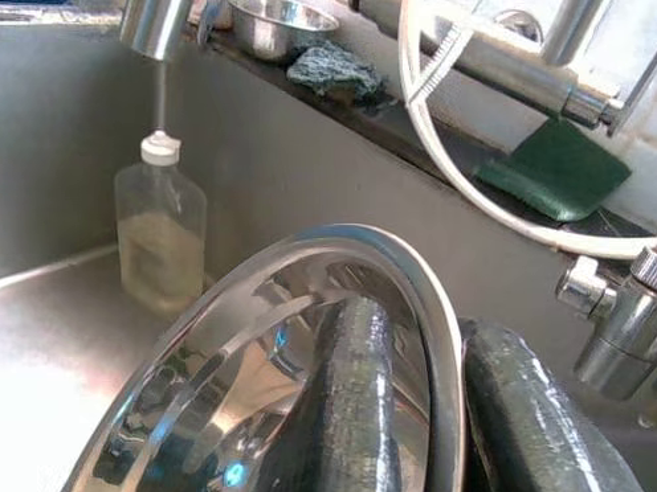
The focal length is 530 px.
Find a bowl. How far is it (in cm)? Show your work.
Location: (273, 29)
Edges: (235, 31), (330, 31)
Span in the image = 330 − 235 = 95 px
Actual span ≈ 7.6 cm
Depth = focal length × actual span ÷ span in the image = 530 × 7.6 ÷ 95 = 42.4 cm
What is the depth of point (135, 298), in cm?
51.8
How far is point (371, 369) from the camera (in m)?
0.07
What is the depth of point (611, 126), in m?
0.29
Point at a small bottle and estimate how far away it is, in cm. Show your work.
Location: (162, 208)
Edges: (118, 223), (204, 223)
Span in the image = 204 − 118 = 86 px
Actual span ≈ 7.8 cm
Depth = focal length × actual span ÷ span in the image = 530 × 7.8 ÷ 86 = 48.1 cm
